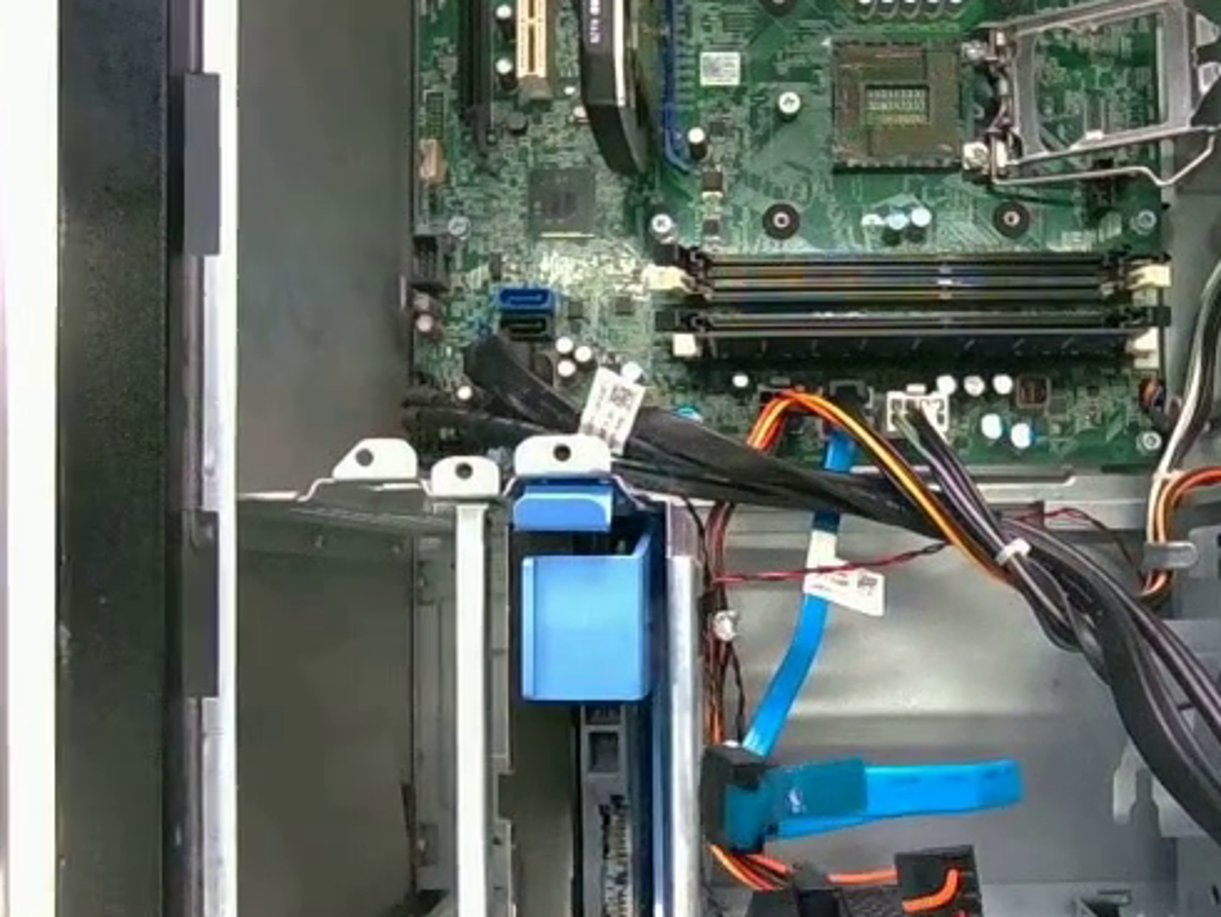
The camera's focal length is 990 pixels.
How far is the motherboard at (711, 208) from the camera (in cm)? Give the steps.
True span: about 24.5 cm
Edge pixels: (414, 208), (1162, 208)
Span in the image = 1162 - 414 = 748 px
Distance from the camera = focal length * true span / span in the image = 990 * 24.5 / 748 = 32.4 cm
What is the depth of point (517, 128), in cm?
32.0
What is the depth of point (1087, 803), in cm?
33.5
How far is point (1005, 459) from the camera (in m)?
0.323
